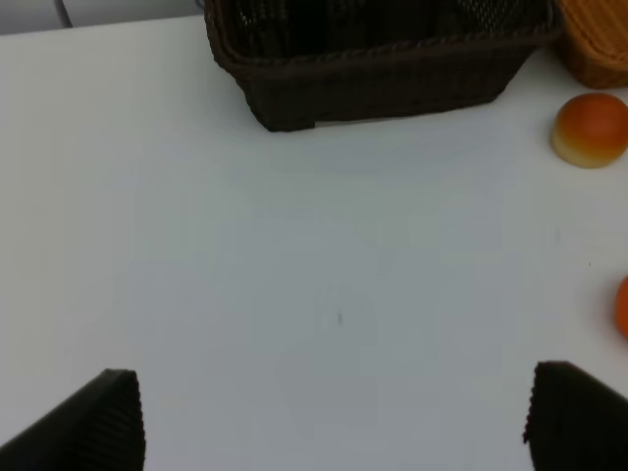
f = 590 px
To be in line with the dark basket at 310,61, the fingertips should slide 0.8 centimetres to the left.
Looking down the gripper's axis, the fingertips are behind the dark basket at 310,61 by 38.0 centimetres.
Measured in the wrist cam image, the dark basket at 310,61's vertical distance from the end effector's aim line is 2.1 centimetres up.
